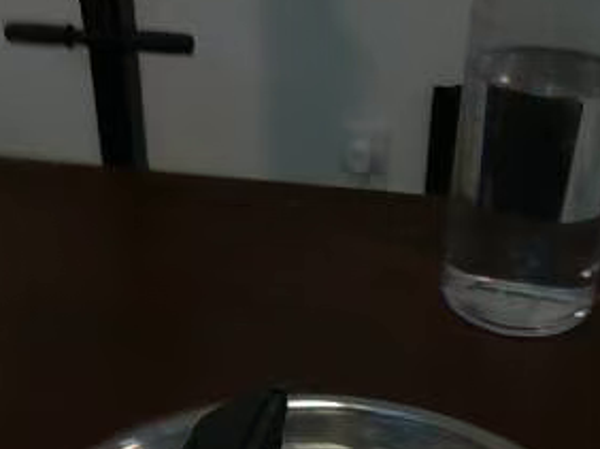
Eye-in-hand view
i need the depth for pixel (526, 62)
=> 323 millimetres.
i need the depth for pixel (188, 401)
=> 344 millimetres.
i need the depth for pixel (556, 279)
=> 362 millimetres.
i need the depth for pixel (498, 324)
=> 377 millimetres.
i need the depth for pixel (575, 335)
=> 383 millimetres.
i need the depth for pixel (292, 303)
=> 408 millimetres.
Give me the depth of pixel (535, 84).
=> 325 millimetres.
